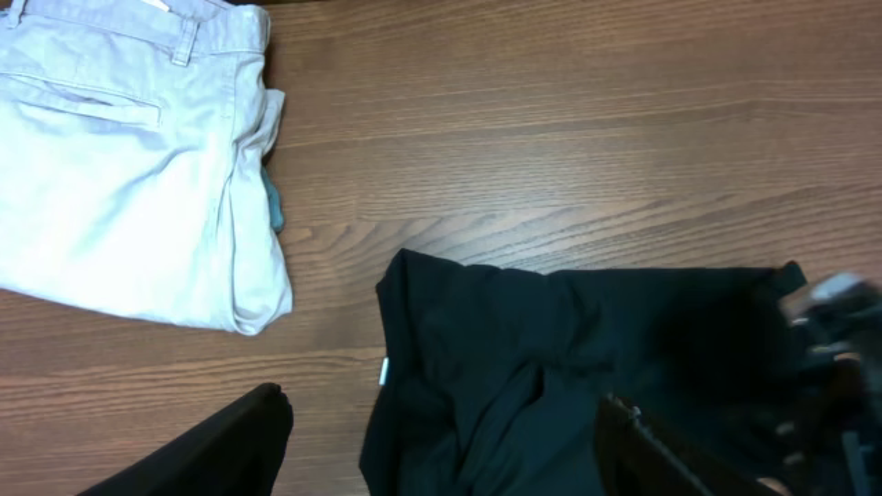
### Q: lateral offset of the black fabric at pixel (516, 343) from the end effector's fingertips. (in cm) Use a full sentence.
Lining my fingers up with the black fabric at pixel (516, 343) takes a sideways move of 7.0 cm to the right.

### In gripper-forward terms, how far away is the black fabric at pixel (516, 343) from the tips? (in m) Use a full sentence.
The black fabric at pixel (516, 343) lies ahead of the gripper tips, along the gripper axis, by 0.274 m.

